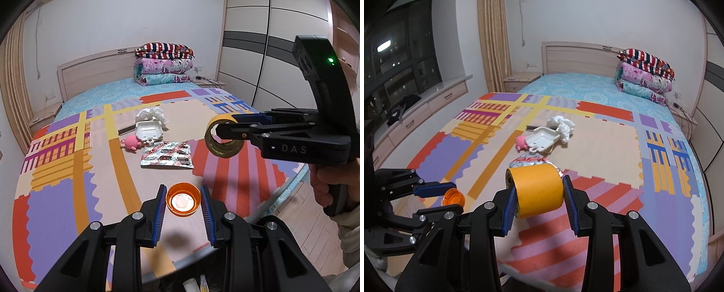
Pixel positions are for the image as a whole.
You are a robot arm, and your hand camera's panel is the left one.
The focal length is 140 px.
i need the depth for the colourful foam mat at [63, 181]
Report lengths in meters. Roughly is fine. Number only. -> 0.20
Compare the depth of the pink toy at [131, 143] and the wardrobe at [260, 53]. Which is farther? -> wardrobe
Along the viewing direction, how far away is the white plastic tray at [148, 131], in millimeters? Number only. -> 298
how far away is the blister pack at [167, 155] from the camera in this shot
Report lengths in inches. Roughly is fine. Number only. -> 10
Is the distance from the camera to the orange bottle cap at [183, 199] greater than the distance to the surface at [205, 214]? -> yes
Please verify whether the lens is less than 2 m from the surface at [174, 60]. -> yes
